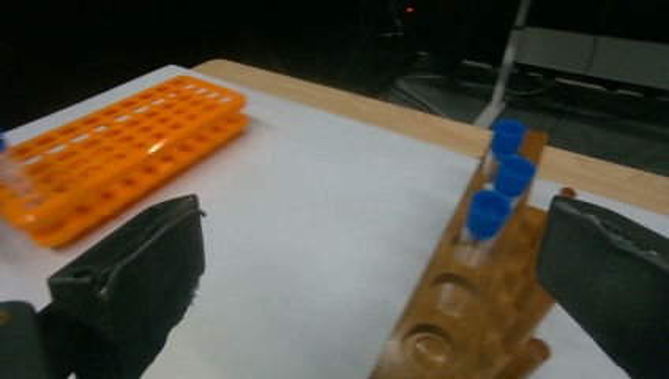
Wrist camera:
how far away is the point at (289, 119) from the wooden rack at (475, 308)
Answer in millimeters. Approximately 350 mm.
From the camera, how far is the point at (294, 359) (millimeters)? Approximately 222 mm.
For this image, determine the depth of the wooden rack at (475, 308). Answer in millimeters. Approximately 152 mm.
